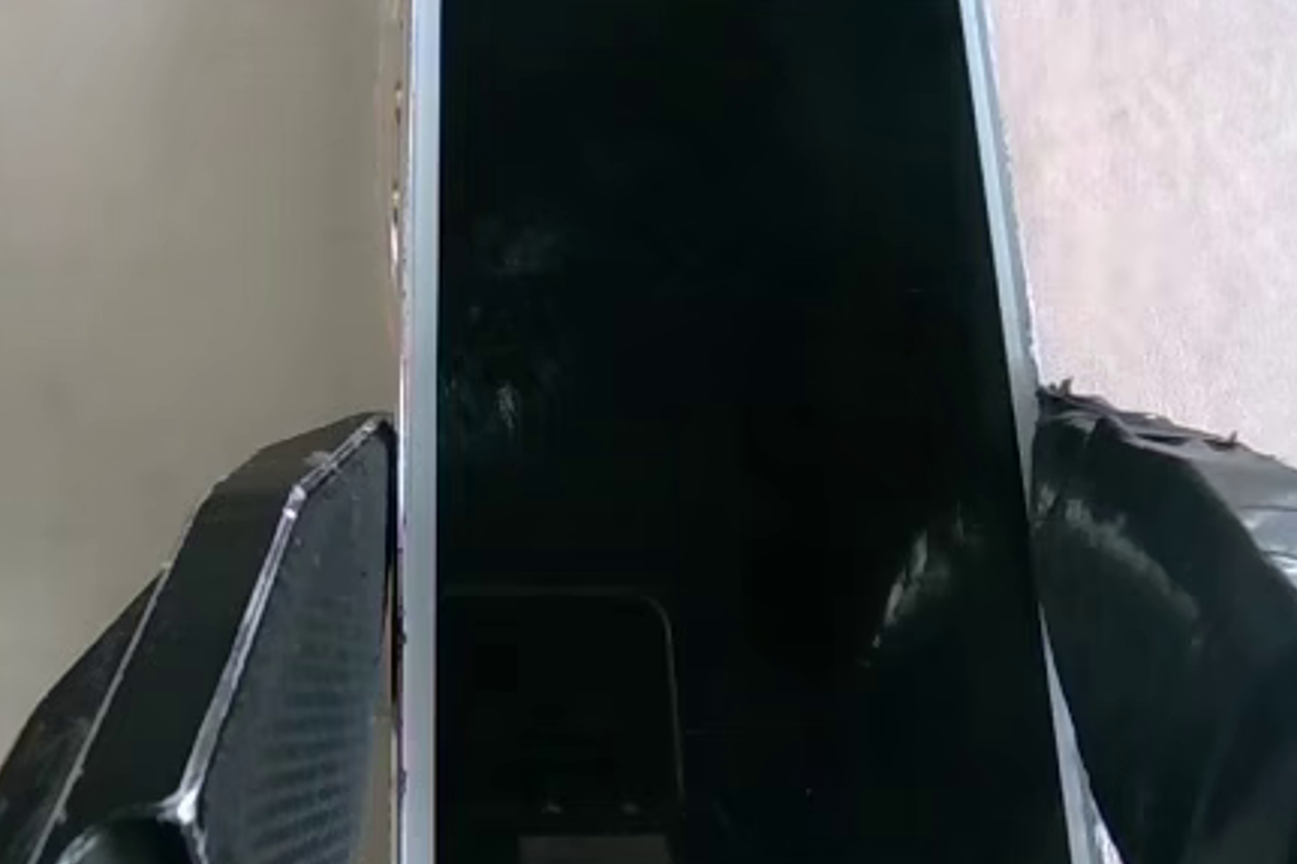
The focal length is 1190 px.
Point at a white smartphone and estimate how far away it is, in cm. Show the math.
Location: (744, 820)
Edges: (401, 450), (1024, 450)
Apparent span = 1024 - 401 = 623 px
True span ≈ 5.0 cm
Depth = focal length · true span / apparent span = 1190 · 5.0 / 623 = 9.6 cm
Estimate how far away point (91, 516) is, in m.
0.101
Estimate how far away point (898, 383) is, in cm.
9.8
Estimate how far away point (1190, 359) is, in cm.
12.0
